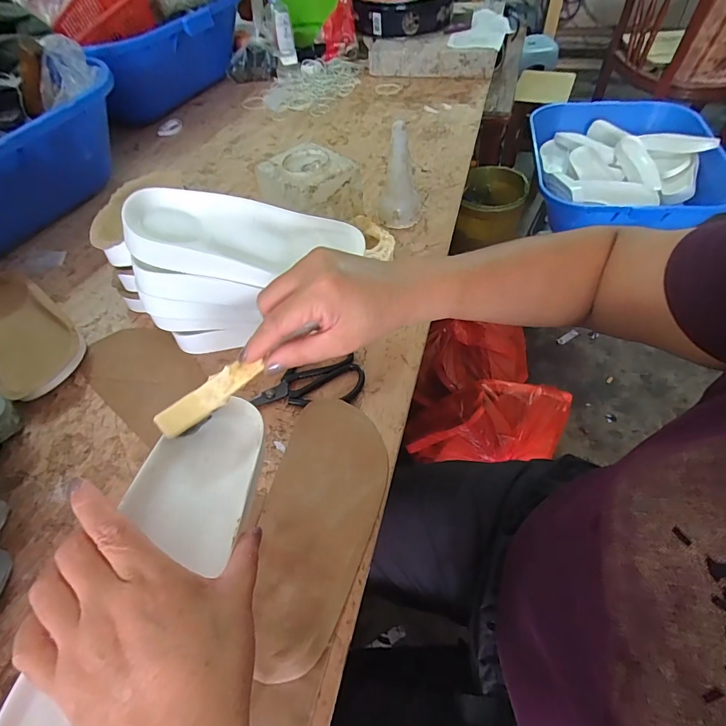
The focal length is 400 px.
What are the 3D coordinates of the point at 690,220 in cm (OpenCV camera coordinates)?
(86.4, -37.3, 105.7)

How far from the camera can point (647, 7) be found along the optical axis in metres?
1.765

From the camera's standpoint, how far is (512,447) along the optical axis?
923mm

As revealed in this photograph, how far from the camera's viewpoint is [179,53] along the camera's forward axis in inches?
34.72

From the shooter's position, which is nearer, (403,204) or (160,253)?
(160,253)

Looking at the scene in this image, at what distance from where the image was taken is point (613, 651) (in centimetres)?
19.5

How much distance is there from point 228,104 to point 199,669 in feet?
3.699

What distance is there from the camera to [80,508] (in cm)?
21.9

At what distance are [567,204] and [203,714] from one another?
1.225 metres

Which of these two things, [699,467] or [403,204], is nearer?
[699,467]

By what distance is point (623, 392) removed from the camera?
123.8 cm

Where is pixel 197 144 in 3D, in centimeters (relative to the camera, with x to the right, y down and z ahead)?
(-35.8, -47.2, 87.6)

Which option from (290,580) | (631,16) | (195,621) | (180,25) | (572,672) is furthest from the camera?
(631,16)

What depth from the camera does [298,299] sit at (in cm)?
26.4

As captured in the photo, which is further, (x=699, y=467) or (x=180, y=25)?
(x=180, y=25)

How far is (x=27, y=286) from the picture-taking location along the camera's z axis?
56.5cm

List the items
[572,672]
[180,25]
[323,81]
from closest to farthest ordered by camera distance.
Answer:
[572,672], [180,25], [323,81]

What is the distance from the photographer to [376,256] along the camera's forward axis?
0.531 meters

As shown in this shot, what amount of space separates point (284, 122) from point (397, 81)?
315 mm

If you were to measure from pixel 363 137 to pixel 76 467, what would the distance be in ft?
2.533

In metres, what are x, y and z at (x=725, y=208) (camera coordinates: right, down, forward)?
(0.925, -0.392, 1.023)

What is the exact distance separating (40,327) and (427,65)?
1009mm

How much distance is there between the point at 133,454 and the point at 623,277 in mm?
502
